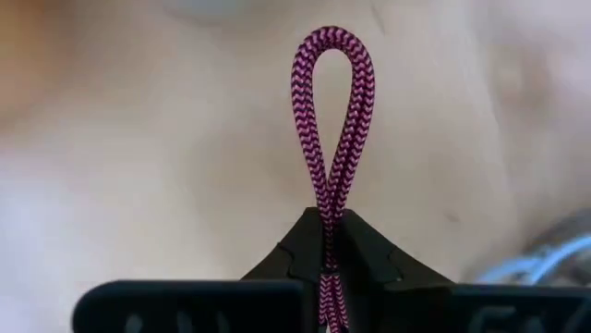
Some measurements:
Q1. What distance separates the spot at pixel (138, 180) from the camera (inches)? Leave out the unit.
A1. 5.3

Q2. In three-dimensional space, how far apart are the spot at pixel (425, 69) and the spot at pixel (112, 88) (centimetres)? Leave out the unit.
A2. 13.2

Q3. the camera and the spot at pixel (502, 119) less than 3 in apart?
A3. No

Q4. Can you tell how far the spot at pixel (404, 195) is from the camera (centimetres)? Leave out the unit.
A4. 13.2

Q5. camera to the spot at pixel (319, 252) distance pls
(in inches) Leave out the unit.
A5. 2.9

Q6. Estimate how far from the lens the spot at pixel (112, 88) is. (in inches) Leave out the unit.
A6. 5.0

